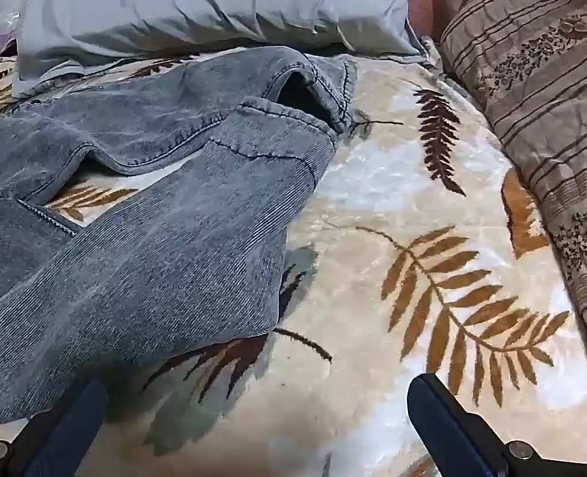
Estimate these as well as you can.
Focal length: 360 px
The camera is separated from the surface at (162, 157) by 12in.
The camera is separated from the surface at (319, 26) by 17in.
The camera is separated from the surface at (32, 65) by 15in.
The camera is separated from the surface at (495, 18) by 17in.
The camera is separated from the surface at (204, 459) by 6in.
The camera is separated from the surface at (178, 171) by 11in.
